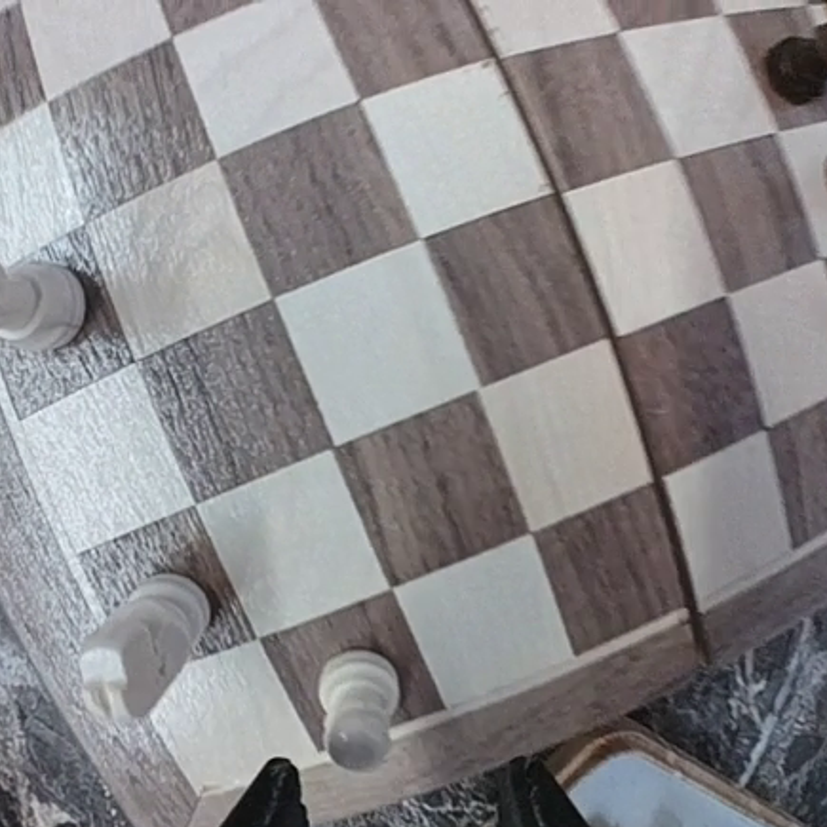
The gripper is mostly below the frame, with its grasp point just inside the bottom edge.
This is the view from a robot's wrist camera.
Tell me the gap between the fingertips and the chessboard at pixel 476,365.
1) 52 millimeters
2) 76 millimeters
2
